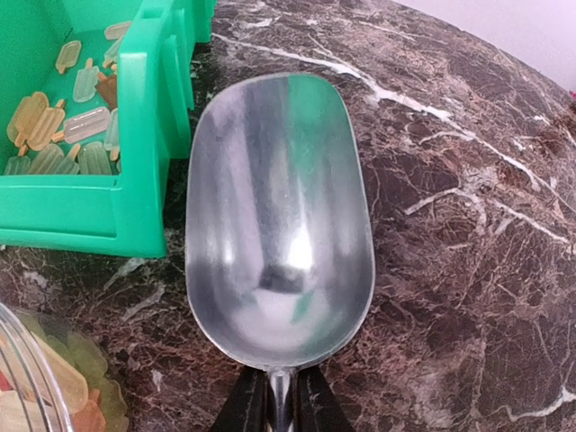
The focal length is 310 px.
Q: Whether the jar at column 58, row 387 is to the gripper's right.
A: Nope
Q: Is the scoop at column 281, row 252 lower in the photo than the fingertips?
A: Nope.
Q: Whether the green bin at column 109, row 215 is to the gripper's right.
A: Nope
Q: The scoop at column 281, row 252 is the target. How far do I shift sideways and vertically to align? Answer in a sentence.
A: The move is 0.000 m to the right and 0.027 m up.
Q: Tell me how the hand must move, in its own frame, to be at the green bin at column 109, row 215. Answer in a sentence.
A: You'd move 0.055 m to the left, 0.049 m up and 0.019 m forward.
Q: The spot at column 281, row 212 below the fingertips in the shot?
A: Nope.
